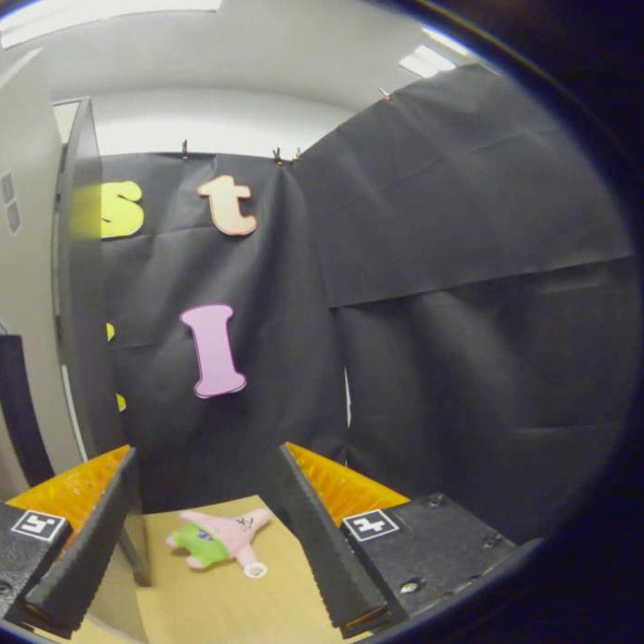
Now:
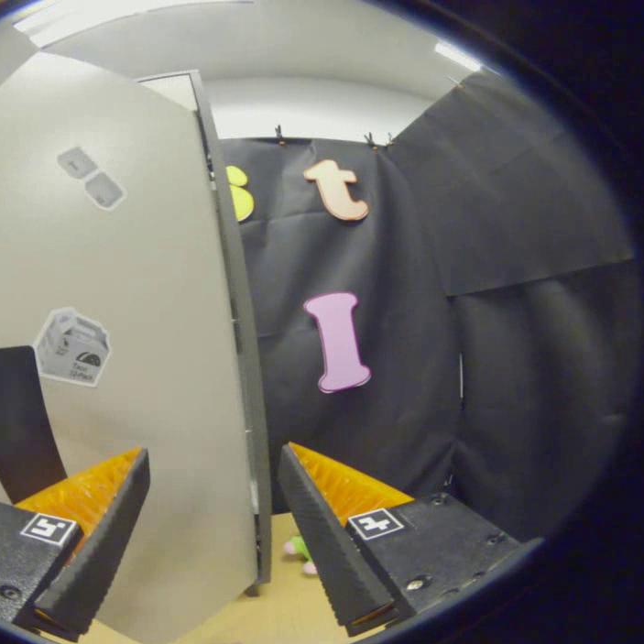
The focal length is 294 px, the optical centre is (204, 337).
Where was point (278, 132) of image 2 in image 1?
[184, 147]
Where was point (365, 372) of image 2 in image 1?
[240, 379]
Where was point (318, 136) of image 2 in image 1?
[223, 151]
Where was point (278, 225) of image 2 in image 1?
[164, 239]
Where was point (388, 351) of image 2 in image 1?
[266, 359]
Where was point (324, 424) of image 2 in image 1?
[202, 427]
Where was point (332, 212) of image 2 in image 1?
[218, 227]
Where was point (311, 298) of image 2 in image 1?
[188, 309]
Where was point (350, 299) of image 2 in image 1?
[226, 310]
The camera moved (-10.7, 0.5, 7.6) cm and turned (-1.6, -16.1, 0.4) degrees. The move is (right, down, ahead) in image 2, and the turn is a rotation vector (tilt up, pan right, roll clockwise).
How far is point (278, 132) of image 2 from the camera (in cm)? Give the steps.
Same point in image 1: (184, 147)
Lens distortion: too large to triangulate
Depth by eye ≈ 87.8 cm
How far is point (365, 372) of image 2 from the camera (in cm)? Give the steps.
Same point in image 1: (240, 379)
Lens distortion: too large to triangulate
Depth by eye ≈ 74.4 cm
